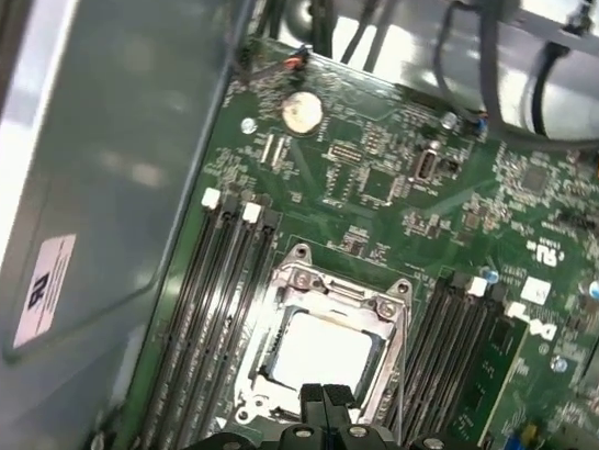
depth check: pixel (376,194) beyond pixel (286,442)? yes
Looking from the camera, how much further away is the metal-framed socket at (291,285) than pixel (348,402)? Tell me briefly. Estimated 8.7 cm.
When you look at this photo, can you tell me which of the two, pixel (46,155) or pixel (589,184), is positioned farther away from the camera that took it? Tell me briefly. My answer is pixel (589,184).
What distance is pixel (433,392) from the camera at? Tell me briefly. That's 22.8 cm.
